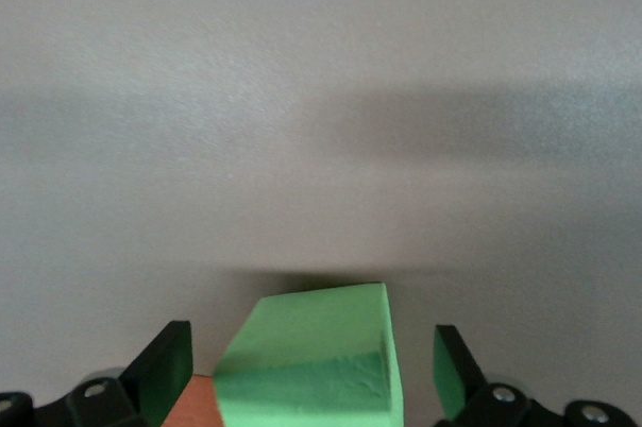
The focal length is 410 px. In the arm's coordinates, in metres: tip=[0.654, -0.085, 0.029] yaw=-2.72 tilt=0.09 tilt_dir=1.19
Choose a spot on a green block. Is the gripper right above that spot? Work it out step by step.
Green block: at (316, 366)
Where the gripper would land: (313, 346)
Error right in the image ≈ 0.004 m
Error up in the image ≈ 0.007 m, ignoring height (the point only appears below the landing spot because of the viewpoint)
Image right, in the arm's axes = (cos(yaw), sin(yaw)) = (cos(-2.72), sin(-2.72)) = (-0.912, -0.409)
Image up, in the arm's axes = (-sin(yaw), cos(yaw)) = (0.409, -0.912)
Move = error right × image right + error up × image up = 0.004 × (-0.912, -0.409) + 0.007 × (0.409, -0.912) = (-0.001, -0.008) m
Target = tip + move = (0.654, -0.085) + (-0.001, -0.008) = (0.653, -0.093) m
Length of the move = √((-0.001)² + (-0.008)²) = 0.008 m
Lined up (within 0.02 m)? 0.008 < 0.02, so yes
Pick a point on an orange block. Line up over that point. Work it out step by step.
Orange block: at (188, 414)
Where the gripper would land: (313, 346)
Error right in the image ≈ -0.058 m
Error up in the image ≈ -0.040 m
Image right, in the arm's axes = (cos(yaw), sin(yaw)) = (cos(-2.72), sin(-2.72)) = (-0.912, -0.409)
Image up, in the arm's axes = (-sin(yaw), cos(yaw)) = (0.409, -0.912)
Move = error right × image right + error up × image up = -0.058 × (-0.912, -0.409) + (-0.040) × (0.409, -0.912) = (0.037, 0.060) m
Target = tip + move = (0.654, -0.085) + (0.037, 0.060) = (0.691, -0.025) m
Length of the move = √(0.037² + 0.060²) = 0.070 m
Already lined up (within 0.02 m)? 0.070 ≥ 0.02, so no
